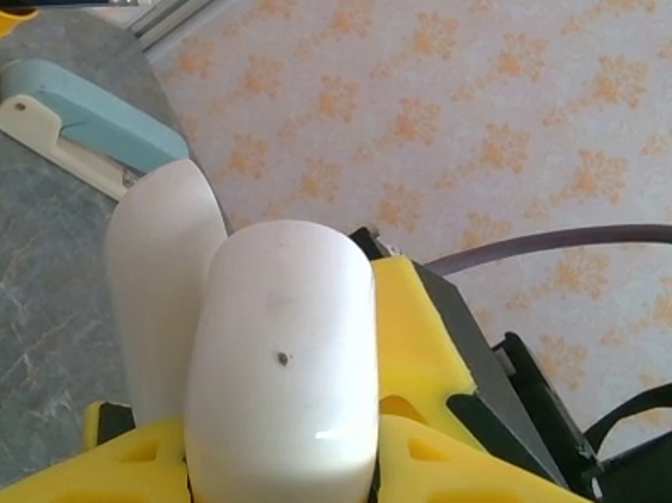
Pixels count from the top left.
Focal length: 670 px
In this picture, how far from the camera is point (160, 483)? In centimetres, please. 7.0 centimetres
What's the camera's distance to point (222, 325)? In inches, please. 2.8 inches
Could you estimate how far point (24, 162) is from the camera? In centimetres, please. 43.8 centimetres
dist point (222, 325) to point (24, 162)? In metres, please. 0.423 metres
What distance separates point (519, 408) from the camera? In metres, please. 0.143 metres
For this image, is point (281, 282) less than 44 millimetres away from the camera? no
